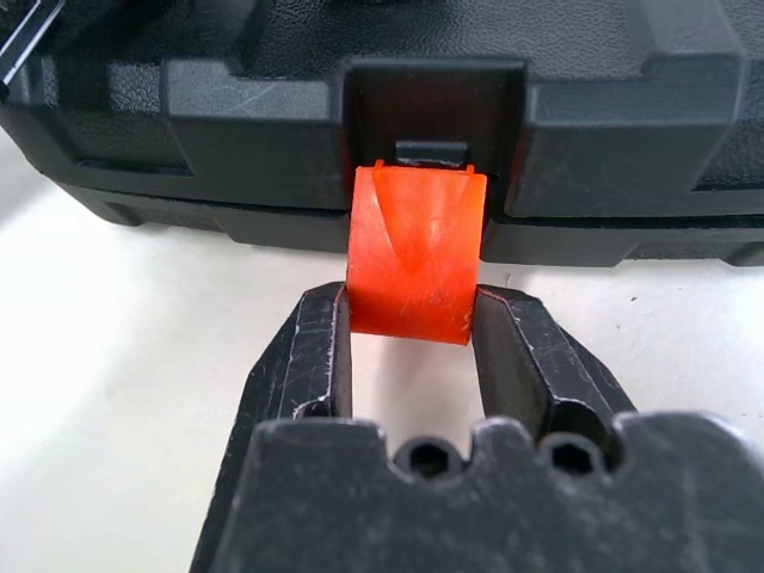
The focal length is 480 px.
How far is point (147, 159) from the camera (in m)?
0.113
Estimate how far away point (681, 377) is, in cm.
13.0
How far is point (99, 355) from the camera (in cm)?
15.3
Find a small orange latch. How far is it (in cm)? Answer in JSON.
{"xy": [416, 252], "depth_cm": 9.7}
